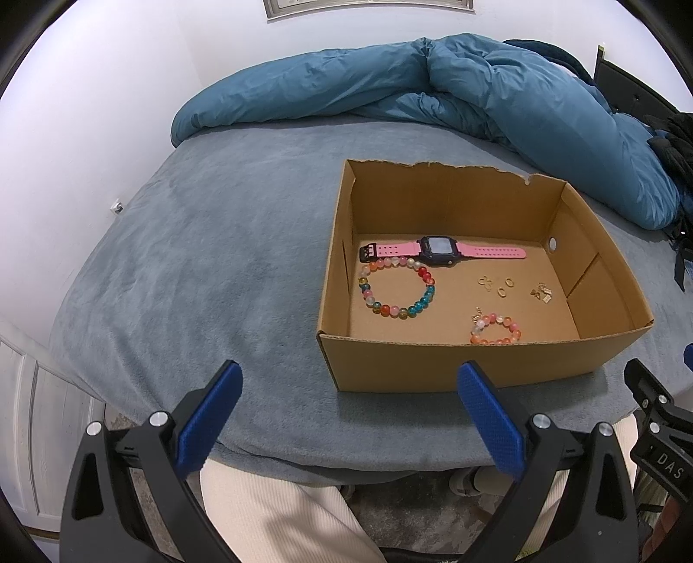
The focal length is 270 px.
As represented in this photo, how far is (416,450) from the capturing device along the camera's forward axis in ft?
0.638

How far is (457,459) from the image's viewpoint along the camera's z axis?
7.30 inches

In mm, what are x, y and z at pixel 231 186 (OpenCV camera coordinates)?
(-225, -207, 455)

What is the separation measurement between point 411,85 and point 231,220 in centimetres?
56.9

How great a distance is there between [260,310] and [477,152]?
55.0 centimetres

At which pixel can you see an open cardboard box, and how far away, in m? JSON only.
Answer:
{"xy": [433, 364], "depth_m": 0.158}

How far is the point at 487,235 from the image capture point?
1.063 ft

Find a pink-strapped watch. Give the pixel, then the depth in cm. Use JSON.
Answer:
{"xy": [437, 249], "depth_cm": 30.2}

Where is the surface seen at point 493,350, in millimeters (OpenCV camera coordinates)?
(85, 34, 136)

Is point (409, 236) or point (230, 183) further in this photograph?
point (230, 183)

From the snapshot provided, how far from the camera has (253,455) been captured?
21.6 cm

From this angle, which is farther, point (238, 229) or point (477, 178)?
point (238, 229)

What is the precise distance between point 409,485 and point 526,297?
0.596 m

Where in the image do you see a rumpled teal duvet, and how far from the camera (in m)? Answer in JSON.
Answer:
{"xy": [433, 87], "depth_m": 0.535}

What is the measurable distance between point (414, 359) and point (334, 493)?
239mm

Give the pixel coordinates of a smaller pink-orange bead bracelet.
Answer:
(496, 328)

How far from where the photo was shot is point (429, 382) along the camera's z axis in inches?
7.54

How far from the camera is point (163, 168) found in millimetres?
588

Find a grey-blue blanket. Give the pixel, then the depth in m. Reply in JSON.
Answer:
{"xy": [208, 259], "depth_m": 0.338}

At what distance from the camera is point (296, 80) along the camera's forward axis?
52.2 cm

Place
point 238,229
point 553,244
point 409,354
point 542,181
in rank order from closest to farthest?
point 409,354 → point 542,181 → point 553,244 → point 238,229

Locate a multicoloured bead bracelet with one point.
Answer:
(395,285)

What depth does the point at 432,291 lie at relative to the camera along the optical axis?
0.918ft
